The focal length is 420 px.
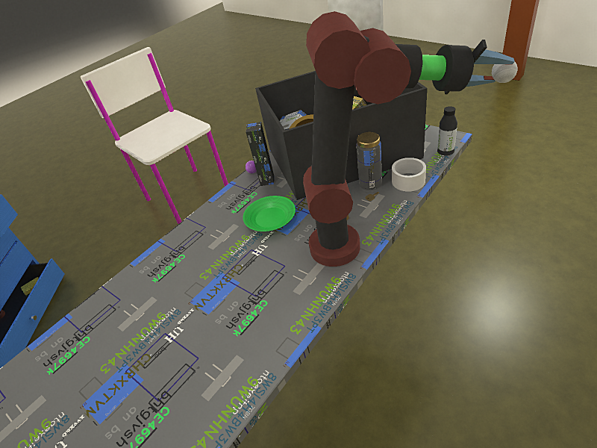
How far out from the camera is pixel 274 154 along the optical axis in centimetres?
132.7

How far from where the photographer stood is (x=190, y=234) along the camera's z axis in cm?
115.3

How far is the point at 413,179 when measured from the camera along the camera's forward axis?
111.3 cm

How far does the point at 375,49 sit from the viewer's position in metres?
0.659

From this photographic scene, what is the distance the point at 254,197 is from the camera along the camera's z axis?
48.39 inches

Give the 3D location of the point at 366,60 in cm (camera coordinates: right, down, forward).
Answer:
(10.7, -25.9, 66.5)

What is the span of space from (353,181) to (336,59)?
568mm

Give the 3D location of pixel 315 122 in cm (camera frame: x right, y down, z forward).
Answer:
(3.1, -18.9, 78.3)

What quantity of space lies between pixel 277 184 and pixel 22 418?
2.699 feet

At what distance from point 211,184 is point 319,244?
75.03 inches

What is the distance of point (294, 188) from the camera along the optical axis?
1.163 m

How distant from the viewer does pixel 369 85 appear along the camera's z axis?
2.273ft

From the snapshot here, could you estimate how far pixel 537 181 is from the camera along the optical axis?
2.303 metres

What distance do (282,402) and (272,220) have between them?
0.847 m

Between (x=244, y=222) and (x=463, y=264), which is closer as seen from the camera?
(x=244, y=222)

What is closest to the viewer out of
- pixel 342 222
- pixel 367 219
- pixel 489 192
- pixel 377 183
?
pixel 342 222
